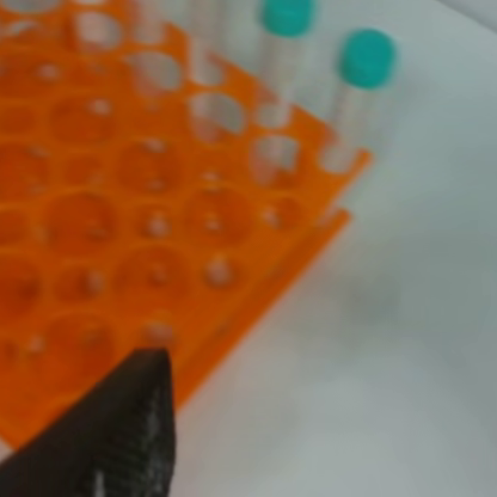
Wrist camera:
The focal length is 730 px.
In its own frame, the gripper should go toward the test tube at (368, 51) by 0.7 in right and 1.0 in up.
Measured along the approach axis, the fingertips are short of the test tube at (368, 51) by 6.7 in.
